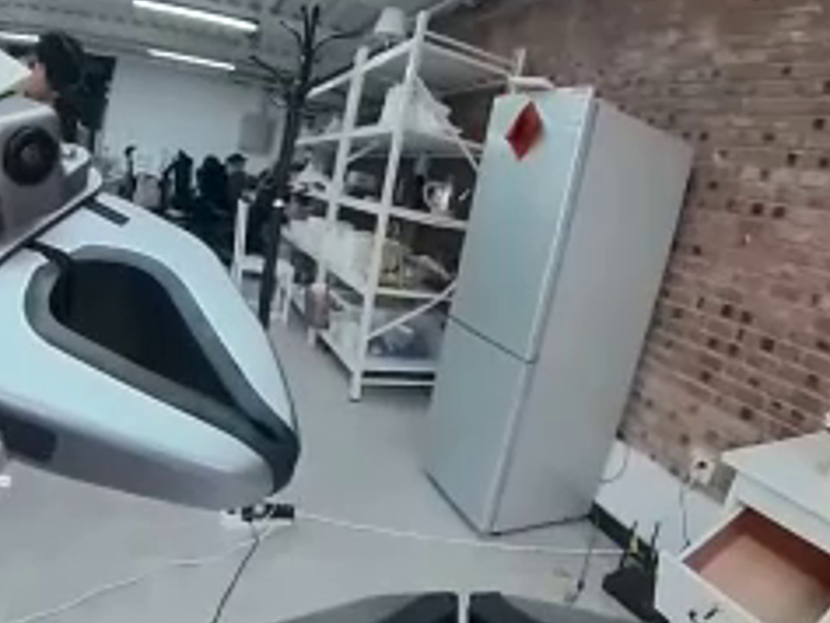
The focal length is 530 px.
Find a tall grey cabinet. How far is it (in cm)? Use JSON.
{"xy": [558, 309], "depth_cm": 166.7}
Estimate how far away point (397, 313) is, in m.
2.940
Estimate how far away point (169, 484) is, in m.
0.119
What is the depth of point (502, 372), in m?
1.762
